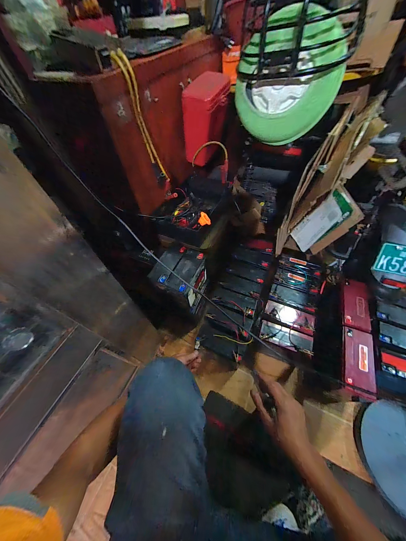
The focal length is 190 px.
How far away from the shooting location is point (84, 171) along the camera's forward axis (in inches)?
24.28

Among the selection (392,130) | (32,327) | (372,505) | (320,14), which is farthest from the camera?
(392,130)

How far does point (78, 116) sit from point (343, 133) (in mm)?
868

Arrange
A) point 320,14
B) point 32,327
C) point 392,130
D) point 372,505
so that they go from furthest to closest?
point 392,130 > point 372,505 > point 320,14 > point 32,327

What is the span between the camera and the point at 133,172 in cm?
60.5

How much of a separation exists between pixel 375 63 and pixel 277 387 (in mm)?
997

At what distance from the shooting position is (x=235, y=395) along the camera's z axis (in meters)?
0.735

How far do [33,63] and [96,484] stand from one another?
1.188 meters

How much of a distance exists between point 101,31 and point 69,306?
842 millimetres

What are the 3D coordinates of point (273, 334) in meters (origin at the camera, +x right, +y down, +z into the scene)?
(0.253, 0.229, 0.689)

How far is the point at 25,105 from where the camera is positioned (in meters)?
0.487

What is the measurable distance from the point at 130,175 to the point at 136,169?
0.028 meters

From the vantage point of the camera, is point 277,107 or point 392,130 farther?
point 392,130

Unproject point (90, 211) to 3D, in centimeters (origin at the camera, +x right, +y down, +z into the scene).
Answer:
(-48.4, -25.7, 82.7)

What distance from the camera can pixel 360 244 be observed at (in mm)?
763

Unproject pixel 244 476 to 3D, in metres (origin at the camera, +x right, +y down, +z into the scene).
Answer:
(0.125, 0.616, 0.580)

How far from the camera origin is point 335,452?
0.621m

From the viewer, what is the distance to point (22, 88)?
467mm

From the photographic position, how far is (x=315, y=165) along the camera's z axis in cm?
65.2

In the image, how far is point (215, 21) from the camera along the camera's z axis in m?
0.767

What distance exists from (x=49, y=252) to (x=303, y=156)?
44.51 inches
